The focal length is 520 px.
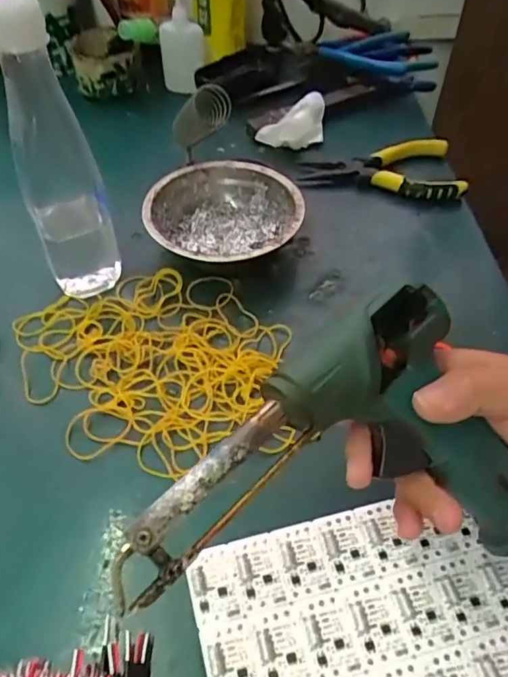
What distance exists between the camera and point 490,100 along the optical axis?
575 millimetres

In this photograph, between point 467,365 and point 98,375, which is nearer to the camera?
point 467,365

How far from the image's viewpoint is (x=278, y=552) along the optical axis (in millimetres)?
287

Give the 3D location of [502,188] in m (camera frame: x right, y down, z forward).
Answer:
(0.364, -0.218, 0.804)

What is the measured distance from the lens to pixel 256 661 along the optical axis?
251 millimetres

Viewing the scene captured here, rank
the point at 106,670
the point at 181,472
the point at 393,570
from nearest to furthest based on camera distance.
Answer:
the point at 106,670 → the point at 393,570 → the point at 181,472

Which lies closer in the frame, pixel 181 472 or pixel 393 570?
pixel 393 570

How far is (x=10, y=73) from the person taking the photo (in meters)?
0.306

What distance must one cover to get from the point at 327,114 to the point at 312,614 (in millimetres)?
452

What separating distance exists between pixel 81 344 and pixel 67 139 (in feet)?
0.455

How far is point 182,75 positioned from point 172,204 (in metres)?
0.219

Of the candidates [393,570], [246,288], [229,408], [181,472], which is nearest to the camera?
[393,570]

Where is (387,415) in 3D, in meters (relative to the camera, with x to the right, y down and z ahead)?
(0.060, 0.035, 0.238)

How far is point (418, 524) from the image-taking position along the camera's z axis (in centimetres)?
24.1

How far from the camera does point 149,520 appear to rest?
197mm

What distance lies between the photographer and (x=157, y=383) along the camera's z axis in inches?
13.98

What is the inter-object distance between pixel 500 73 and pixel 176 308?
0.393m

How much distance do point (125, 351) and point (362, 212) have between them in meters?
0.234

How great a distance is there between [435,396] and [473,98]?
0.445 metres

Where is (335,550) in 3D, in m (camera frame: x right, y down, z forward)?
(0.045, 0.119, 0.288)

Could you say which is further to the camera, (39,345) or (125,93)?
(125,93)

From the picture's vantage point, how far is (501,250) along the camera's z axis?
826mm

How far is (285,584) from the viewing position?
27.6 centimetres
